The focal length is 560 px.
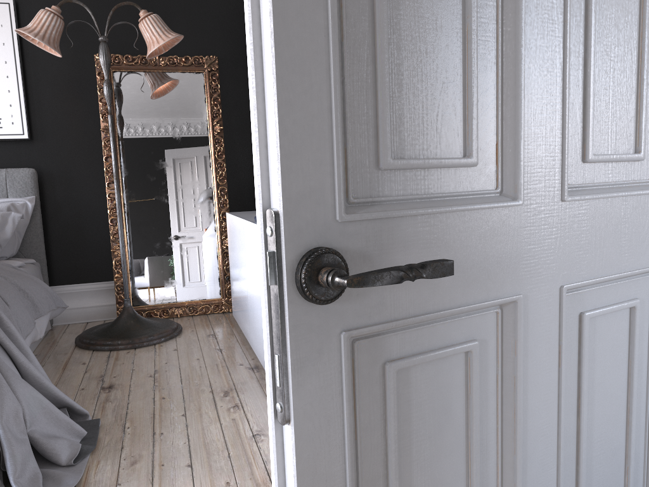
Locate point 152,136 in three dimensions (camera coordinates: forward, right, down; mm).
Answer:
(4684, -1434, -984)

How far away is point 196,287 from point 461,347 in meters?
4.10

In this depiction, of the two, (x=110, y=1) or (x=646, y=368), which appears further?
(x=110, y=1)

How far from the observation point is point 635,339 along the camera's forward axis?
48.1 inches

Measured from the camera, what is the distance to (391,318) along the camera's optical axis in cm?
84

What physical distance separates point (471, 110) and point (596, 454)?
798mm

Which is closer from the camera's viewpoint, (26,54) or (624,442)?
(624,442)

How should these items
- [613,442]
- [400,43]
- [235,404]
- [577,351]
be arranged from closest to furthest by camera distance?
[400,43] → [577,351] → [613,442] → [235,404]

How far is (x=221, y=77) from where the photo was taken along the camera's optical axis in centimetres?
486

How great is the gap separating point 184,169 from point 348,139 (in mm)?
4190

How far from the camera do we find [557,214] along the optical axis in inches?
40.3

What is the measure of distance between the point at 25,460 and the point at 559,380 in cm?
196

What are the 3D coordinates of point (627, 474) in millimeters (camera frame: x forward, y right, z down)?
(1266, 683, 494)

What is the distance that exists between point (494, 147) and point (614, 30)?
0.41 m

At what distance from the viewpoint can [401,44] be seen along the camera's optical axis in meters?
0.83

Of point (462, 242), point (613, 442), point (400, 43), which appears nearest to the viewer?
point (400, 43)

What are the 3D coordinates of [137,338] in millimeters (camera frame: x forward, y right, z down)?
(3961, -1316, 589)

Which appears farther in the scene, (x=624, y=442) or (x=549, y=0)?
(x=624, y=442)

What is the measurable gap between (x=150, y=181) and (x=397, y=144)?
417 centimetres

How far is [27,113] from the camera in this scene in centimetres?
442

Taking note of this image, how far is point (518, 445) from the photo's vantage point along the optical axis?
3.35 ft

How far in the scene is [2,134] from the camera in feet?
14.4

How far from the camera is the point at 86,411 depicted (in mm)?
2707
